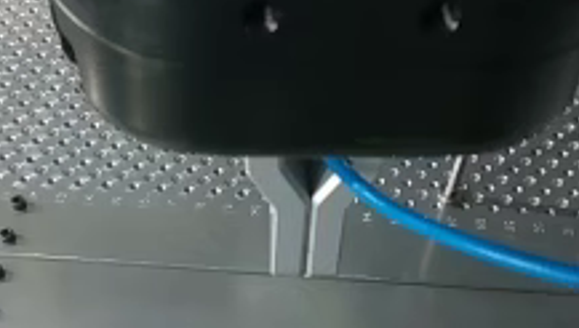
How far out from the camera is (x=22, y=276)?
52.2cm

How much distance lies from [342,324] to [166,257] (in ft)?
0.414

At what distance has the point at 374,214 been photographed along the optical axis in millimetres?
579

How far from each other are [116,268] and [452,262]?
227mm

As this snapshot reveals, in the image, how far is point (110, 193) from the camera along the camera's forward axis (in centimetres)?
57.8

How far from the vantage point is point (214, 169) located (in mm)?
601

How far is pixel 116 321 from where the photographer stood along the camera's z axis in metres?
0.503

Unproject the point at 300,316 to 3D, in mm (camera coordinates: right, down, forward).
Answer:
(7, 97, 515)

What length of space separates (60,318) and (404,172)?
271 mm

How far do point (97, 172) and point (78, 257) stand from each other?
8.0cm

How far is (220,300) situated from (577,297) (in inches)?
9.23

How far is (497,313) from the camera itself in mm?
527

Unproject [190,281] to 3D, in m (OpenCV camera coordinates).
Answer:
(-0.065, 0.077, 0.528)

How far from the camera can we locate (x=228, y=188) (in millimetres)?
588

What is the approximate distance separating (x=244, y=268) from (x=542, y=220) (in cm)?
21.7

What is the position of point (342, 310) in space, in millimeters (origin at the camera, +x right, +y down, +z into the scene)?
(34, 95, 520)

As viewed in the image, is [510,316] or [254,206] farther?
[254,206]

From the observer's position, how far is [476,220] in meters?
0.582

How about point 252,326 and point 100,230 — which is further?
point 100,230

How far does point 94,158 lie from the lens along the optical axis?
1.972 feet
